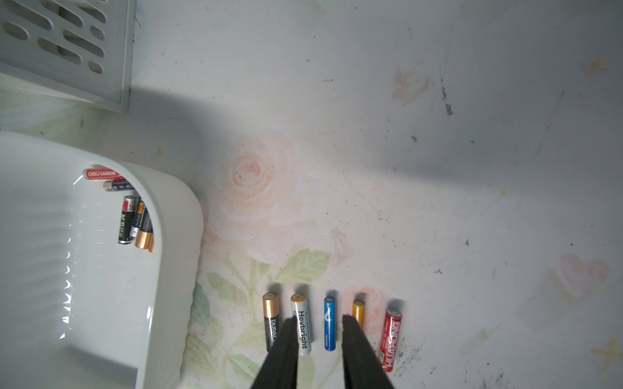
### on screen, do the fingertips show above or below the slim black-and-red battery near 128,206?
Below.

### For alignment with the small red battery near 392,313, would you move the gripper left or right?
Right.

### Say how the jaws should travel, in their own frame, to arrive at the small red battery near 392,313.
67 mm to the right / 76 mm down / 64 mm forward.

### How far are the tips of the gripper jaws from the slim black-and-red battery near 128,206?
About 208 mm.

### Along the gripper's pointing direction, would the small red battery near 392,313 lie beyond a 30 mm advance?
Yes.

